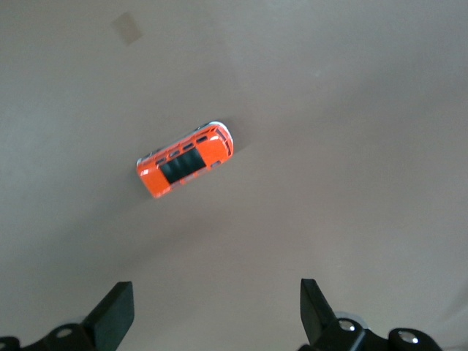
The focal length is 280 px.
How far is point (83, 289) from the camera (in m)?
0.423
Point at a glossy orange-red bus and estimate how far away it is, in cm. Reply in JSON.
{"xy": [171, 166], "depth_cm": 33.8}
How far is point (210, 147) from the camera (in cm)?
33.9
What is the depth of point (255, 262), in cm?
45.7
